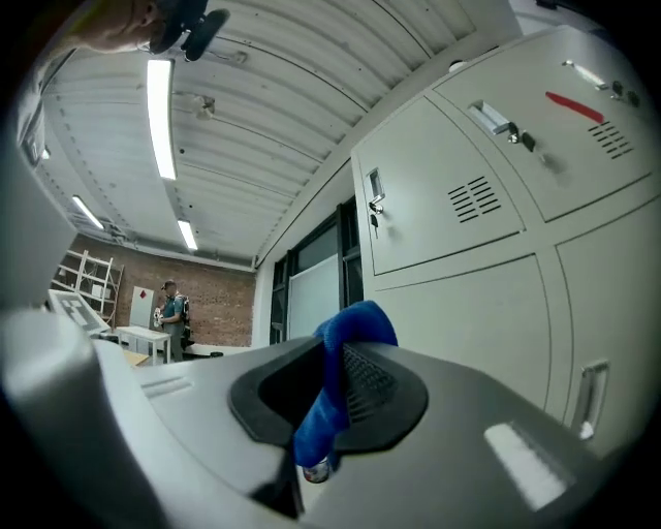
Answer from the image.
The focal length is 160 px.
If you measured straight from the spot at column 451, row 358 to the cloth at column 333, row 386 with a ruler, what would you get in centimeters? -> roughly 18.1 centimetres
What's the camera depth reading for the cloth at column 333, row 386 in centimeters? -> Close to 9.1 centimetres.
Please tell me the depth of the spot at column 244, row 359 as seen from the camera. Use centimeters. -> Around 6.4 centimetres.
